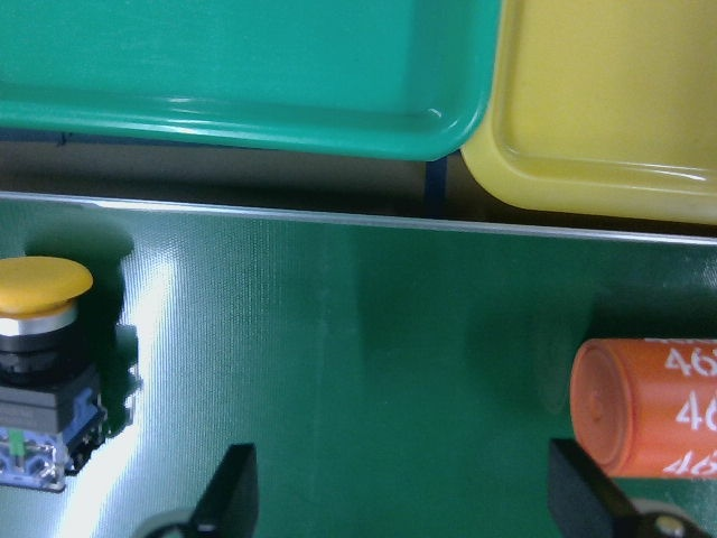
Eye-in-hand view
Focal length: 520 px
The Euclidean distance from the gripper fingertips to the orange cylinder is 8.2 cm.
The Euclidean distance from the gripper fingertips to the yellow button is 12.5 cm.
